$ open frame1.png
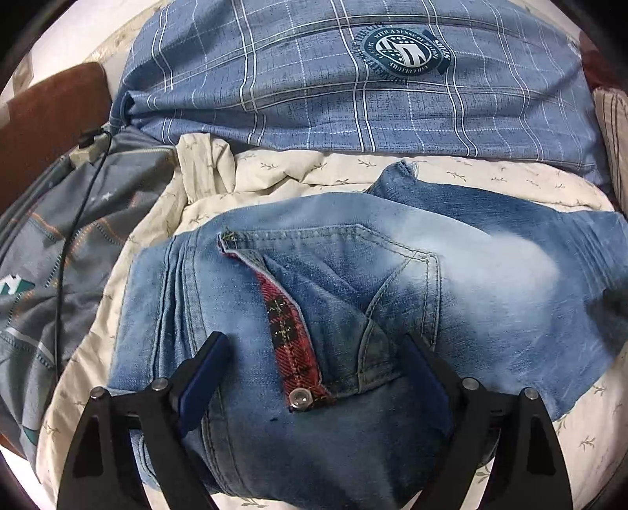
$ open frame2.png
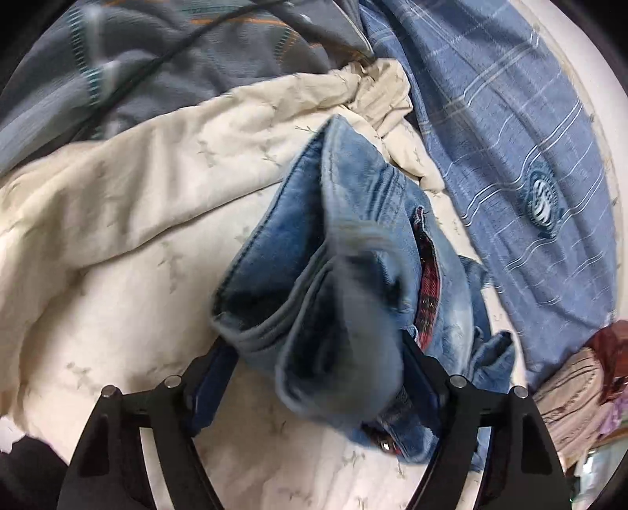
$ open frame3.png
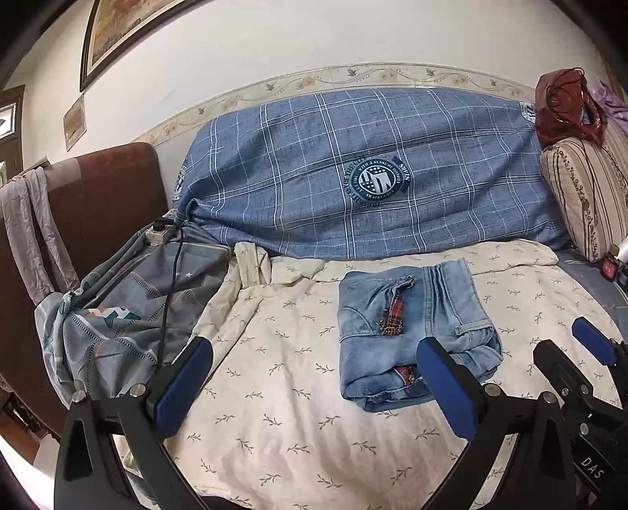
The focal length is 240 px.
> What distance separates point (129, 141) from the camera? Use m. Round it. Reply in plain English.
The depth is 0.79 m.
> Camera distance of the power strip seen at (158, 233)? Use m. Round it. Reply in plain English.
It's about 0.53 m away.
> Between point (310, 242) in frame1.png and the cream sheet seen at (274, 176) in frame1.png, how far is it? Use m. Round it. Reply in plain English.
About 0.16 m, straight-line.
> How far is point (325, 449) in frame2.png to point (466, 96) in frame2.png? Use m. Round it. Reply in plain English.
It's about 0.42 m.
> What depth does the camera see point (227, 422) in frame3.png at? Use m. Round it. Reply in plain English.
Point (227, 422) in frame3.png sits about 0.24 m away.
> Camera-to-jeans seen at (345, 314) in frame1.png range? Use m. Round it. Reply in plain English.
It's roughly 0.12 m from the lens.
